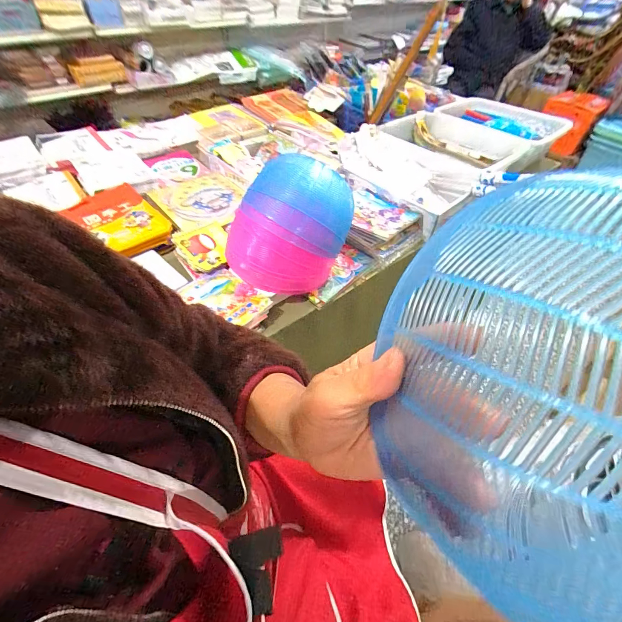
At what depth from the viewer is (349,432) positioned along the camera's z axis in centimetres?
19.3

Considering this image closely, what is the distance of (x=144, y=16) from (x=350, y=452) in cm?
225.1

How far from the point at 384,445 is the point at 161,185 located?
1.092 meters

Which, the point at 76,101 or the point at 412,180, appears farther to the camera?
the point at 76,101

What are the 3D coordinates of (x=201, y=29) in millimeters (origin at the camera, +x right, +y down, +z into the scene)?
(-715, -1833, 2149)

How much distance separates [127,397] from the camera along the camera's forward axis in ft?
0.561

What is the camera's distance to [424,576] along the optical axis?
0.624 m

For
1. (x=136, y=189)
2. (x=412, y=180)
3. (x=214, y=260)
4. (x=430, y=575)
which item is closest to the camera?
(x=430, y=575)

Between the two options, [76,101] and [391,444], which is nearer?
[391,444]

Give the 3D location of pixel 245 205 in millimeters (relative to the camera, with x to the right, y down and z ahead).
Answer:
(-140, -227, 706)

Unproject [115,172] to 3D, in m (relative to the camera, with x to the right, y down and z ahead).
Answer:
(-0.614, -0.436, 1.038)

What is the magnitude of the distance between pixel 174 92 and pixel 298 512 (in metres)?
2.266

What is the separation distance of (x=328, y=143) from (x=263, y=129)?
30.4 centimetres

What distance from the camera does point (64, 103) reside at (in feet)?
5.631

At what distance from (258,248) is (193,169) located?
674mm

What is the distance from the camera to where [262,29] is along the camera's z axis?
2.016m

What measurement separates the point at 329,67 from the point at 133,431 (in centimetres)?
167.6

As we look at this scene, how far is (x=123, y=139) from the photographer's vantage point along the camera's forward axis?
1.223 meters

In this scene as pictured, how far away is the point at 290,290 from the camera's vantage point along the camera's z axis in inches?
29.04

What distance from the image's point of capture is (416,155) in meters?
1.109

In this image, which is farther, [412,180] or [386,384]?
[412,180]

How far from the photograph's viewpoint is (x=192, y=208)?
95.5cm

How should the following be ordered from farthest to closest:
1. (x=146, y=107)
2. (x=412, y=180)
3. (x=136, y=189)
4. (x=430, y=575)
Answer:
1. (x=146, y=107)
2. (x=412, y=180)
3. (x=136, y=189)
4. (x=430, y=575)
